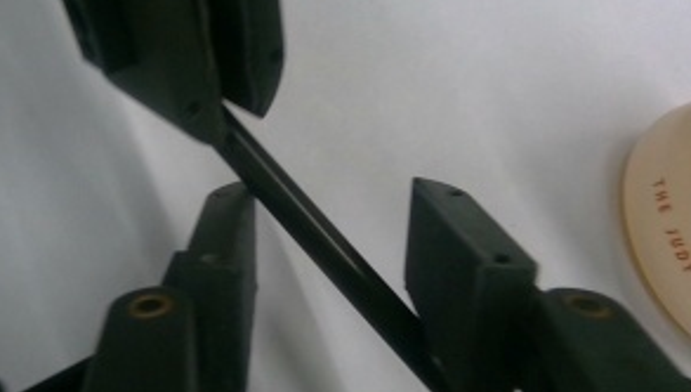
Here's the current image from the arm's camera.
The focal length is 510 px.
The spot at <69, 166> is how far from the brush handle seen at <354, 265>, in cm? No need to be exact. Write numbers in words. Eight centimetres.
I need to know which of the spot at <597, 109> and the brush handle seen at <354, 265> is farther from the camera. The spot at <597, 109>.
distance camera the spot at <189, 315>
[cm] No need to be exact. Write numbers in words. Six centimetres.
What depth would a depth sensor at the camera report for the spot at <654, 239>, in cm? No need to be exact. Write numbers in words. Eighteen centimetres.
